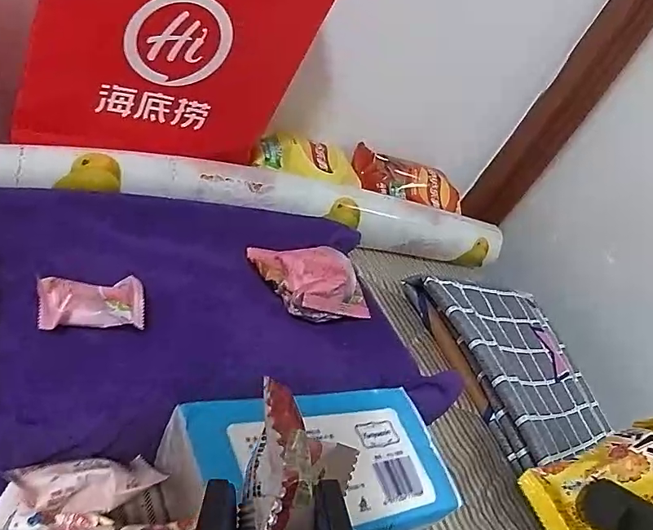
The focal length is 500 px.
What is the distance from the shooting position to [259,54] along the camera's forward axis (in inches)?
15.57

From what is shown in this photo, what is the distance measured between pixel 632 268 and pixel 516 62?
1.098 feet

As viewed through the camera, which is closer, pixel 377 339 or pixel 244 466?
pixel 244 466

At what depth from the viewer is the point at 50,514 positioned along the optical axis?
0.573 feet

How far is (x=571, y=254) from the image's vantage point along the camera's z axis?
0.716 m

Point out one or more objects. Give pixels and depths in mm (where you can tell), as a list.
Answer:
- flat red-and-white strawberry packet [280, 503]: 95 mm
- blue rectangular carton [362, 454]
- printed paper roll [117, 177]: 357 mm

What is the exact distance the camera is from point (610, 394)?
0.633m

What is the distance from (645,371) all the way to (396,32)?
0.549 metres

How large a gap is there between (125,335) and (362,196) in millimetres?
299

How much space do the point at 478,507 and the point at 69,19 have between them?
0.487 meters

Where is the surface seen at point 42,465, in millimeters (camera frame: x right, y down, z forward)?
(-131, 89, 191)

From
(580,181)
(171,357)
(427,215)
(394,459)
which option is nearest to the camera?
(394,459)

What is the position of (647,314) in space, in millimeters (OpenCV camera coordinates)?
(456, 45, 604)

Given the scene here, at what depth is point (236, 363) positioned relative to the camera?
33.4 centimetres

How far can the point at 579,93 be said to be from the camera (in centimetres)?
68.6

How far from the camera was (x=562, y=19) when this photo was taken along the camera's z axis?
625 millimetres

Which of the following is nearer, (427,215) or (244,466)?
(244,466)

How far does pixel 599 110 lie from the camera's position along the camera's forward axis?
684 millimetres
